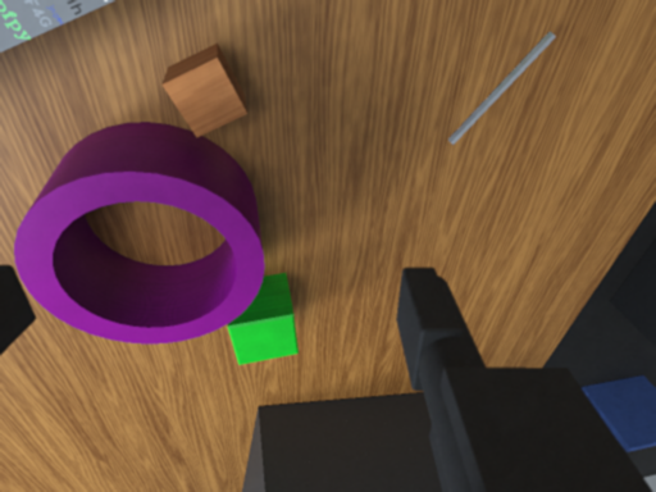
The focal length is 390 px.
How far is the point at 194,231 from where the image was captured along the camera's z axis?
0.227m

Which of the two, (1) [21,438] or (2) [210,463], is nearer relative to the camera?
(1) [21,438]

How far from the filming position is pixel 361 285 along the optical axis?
11.22 inches

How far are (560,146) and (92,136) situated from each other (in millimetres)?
258

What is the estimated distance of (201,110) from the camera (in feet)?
0.533

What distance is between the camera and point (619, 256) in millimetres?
1673

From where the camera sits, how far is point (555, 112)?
0.227 meters

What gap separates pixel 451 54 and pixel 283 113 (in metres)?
0.087

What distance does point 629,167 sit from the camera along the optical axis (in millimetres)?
267

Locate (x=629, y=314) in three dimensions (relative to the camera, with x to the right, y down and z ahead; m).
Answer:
(1.364, 0.310, 1.785)

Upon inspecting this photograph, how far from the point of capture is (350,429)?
14.05 inches

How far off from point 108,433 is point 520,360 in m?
0.395

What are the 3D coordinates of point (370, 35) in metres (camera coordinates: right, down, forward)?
(0.020, -0.096, 0.180)

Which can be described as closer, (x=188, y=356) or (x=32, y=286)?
(x=32, y=286)

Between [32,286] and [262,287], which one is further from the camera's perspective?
[262,287]

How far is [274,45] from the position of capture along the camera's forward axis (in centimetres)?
17.5

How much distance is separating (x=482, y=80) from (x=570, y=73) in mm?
52
